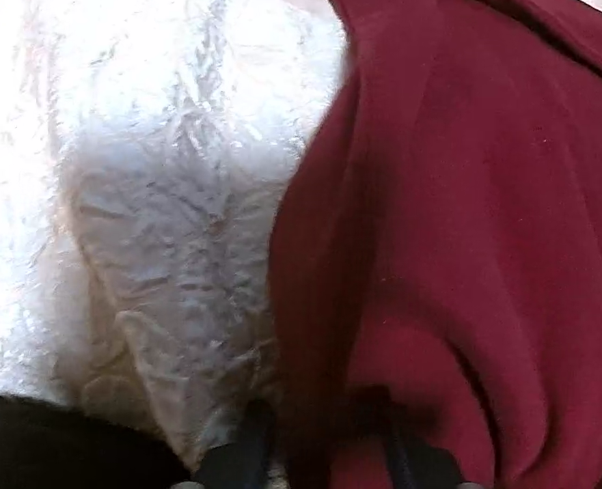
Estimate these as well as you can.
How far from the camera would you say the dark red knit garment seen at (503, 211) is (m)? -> 0.140 m.
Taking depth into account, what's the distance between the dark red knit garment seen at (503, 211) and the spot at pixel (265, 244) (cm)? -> Roughly 8.5 cm.
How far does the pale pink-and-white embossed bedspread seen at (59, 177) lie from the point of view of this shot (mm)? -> Somewhere near 111 mm.
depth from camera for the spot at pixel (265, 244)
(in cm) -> About 13.2 cm.
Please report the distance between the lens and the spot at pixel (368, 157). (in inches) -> Looks like 5.0 in.
